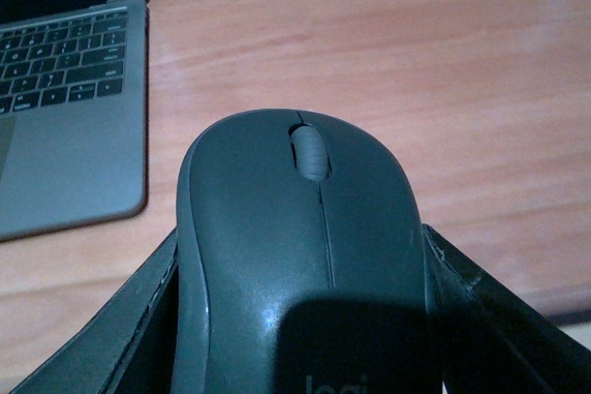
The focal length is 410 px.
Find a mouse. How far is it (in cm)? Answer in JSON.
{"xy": [302, 254], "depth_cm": 7.6}
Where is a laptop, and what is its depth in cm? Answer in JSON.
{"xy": [47, 119], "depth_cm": 29.0}
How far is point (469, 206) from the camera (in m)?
0.231
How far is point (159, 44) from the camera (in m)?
0.344
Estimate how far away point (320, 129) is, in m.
0.101
